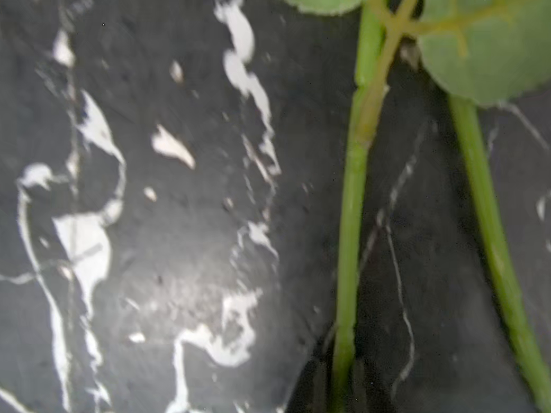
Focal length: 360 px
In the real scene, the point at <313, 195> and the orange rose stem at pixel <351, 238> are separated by 0.5 inches, point to point.
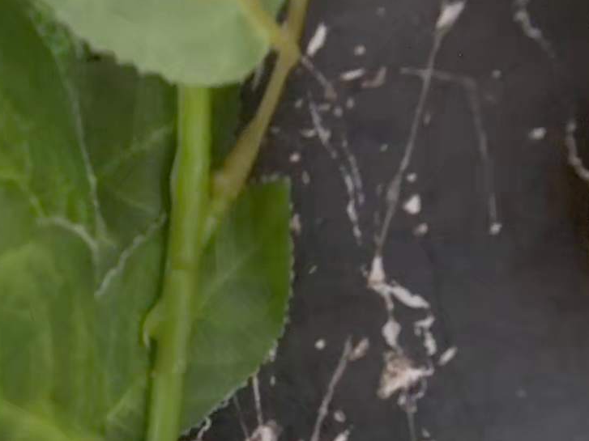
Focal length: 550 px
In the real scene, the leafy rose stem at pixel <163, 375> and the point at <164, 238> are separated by 0.8 inches, point to point.
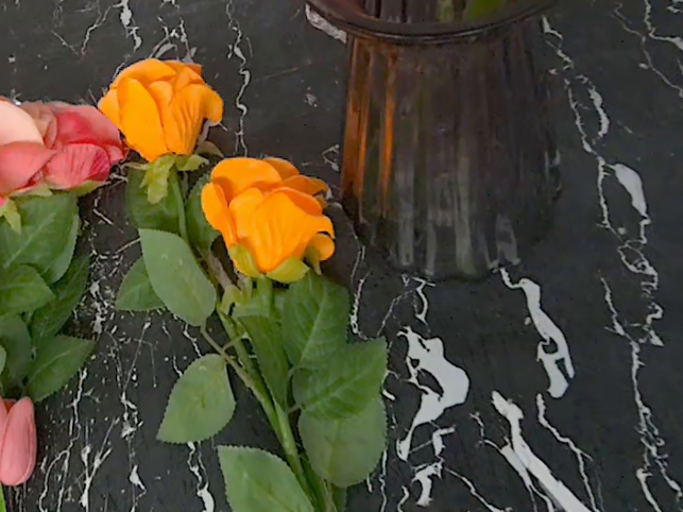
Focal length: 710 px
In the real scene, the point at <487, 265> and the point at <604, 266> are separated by 2.2 inches, point to point.
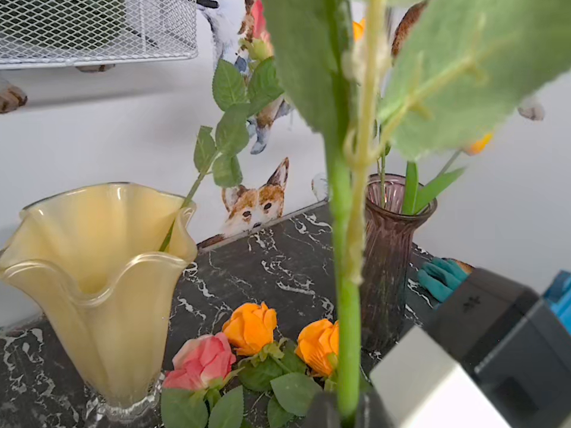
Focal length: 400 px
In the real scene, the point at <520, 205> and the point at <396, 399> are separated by 25.6 inches, point to point.
